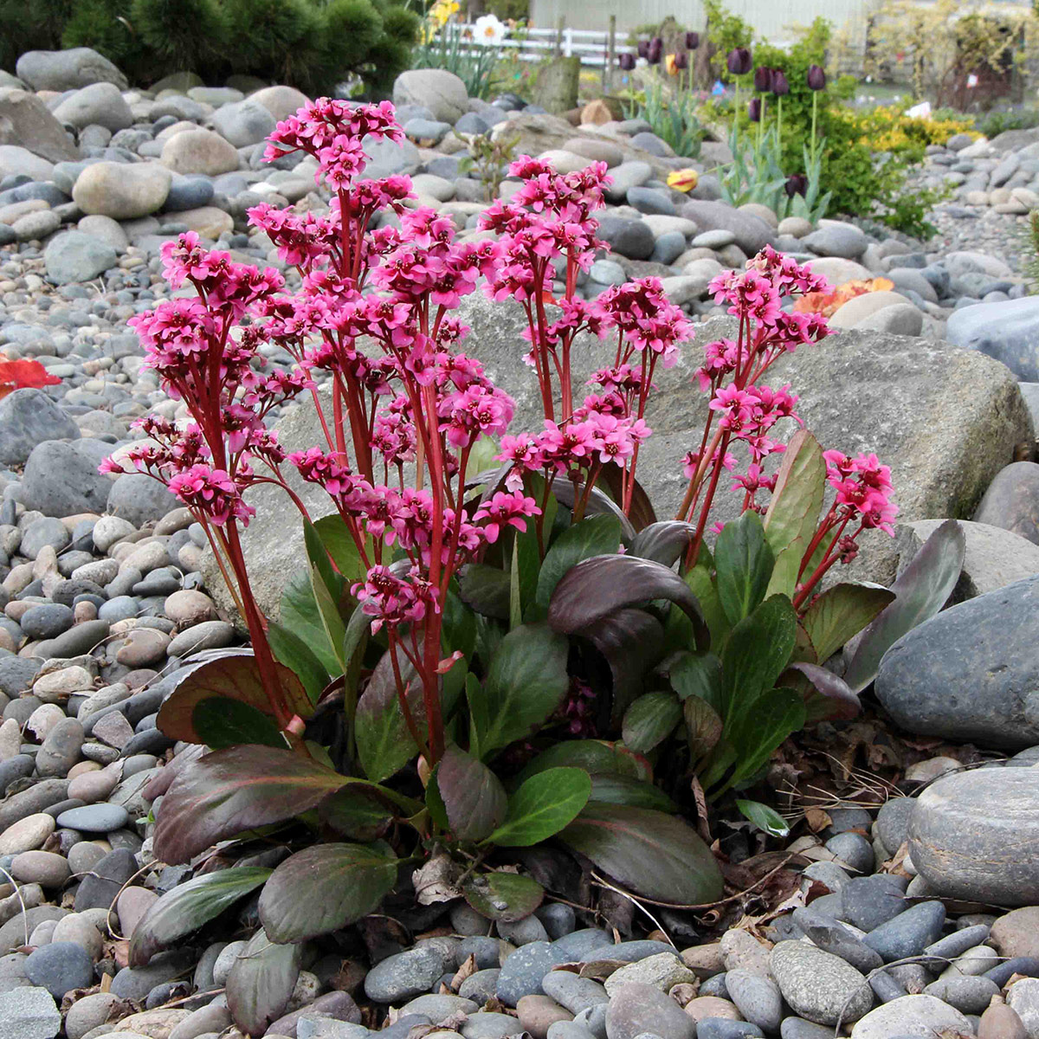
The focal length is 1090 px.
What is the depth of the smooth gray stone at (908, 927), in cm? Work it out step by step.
Edge pixels: (871, 947), (943, 904)
Physical size ≈ 11.9 cm
Size in pixels = √((943 - 871)² + (947 - 904)²) = 84 px
Depth = focal length × physical size / size in pixels = 1090 × 11.9 / 84 = 154.4 cm
